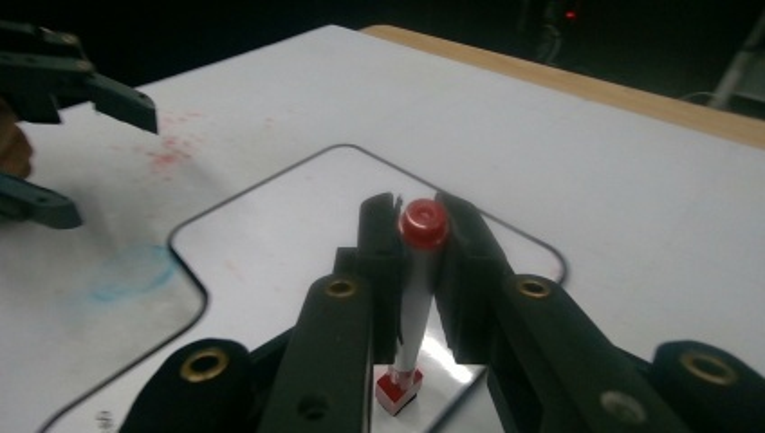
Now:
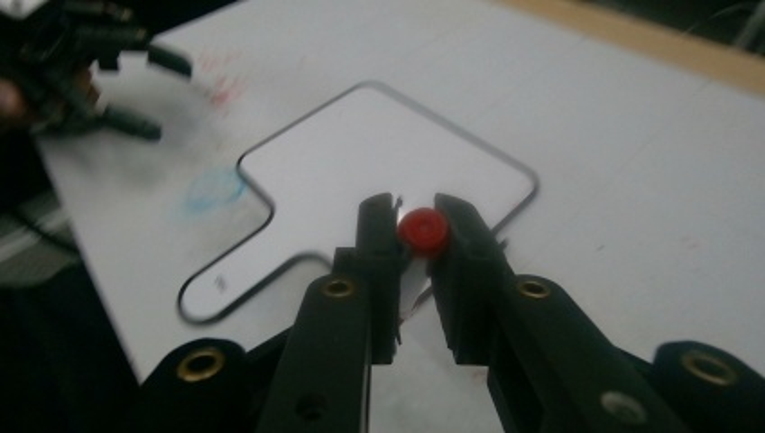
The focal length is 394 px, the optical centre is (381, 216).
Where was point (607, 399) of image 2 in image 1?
on the gripper
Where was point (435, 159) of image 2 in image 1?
hidden
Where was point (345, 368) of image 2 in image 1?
on the gripper
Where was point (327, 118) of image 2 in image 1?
[292, 183]
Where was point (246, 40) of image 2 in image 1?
[206, 101]
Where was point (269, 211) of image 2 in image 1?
[202, 302]
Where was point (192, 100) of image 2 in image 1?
[126, 164]
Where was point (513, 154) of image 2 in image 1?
[527, 225]
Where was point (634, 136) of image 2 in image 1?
[670, 203]
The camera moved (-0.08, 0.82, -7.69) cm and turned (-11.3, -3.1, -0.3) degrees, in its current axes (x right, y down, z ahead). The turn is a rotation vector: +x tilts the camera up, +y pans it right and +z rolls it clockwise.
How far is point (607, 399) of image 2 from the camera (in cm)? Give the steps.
Same point in image 1: it moves with the camera, so can't triangulate
Depth by eye ≈ 4.8 cm
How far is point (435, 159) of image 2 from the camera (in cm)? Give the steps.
Same point in image 1: hidden, so can't triangulate
Depth by eye ≈ 31.7 cm
